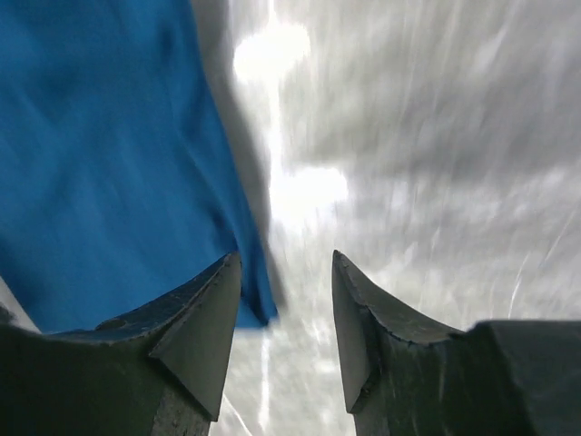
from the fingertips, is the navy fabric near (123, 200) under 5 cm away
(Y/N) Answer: N
